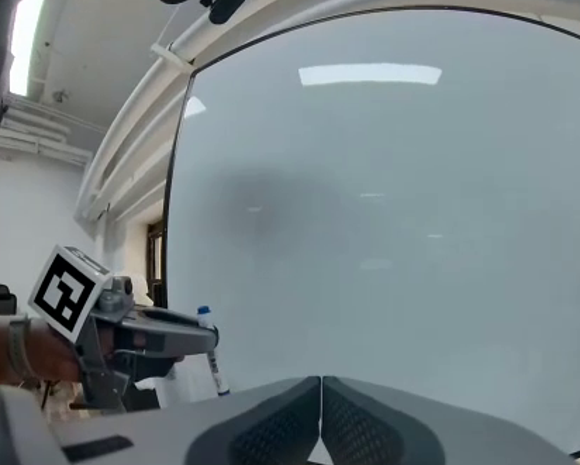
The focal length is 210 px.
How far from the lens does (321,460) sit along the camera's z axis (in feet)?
0.733

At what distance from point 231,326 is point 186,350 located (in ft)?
0.500

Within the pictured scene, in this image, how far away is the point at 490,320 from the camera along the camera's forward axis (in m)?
0.180

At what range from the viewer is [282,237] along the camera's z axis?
0.324 metres

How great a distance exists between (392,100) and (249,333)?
0.432 meters

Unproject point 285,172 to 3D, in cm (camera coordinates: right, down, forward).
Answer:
(-0.9, -9.5, 34.3)

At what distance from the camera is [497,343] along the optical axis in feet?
0.550

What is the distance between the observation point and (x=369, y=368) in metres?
0.233

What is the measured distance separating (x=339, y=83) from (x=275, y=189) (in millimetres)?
216

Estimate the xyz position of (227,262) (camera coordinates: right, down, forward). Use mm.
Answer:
(-107, 49, 361)

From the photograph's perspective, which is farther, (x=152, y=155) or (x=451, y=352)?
(x=152, y=155)

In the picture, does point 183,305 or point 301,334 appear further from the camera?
point 183,305

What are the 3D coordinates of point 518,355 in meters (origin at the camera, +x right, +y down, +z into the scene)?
(0.296, 0.147, 0.148)

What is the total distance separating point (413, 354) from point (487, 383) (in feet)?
0.393

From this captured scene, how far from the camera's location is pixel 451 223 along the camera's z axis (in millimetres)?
228

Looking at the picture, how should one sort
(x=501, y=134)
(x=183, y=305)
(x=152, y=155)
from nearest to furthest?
1. (x=501, y=134)
2. (x=183, y=305)
3. (x=152, y=155)

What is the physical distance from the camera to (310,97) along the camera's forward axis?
354mm

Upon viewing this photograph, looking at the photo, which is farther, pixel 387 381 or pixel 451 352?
pixel 387 381

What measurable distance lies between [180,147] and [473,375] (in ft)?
2.275

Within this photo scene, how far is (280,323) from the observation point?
300mm

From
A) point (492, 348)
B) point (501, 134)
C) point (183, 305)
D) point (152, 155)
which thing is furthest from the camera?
point (152, 155)

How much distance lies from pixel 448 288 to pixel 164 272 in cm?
52.4

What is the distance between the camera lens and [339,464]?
0.195 feet
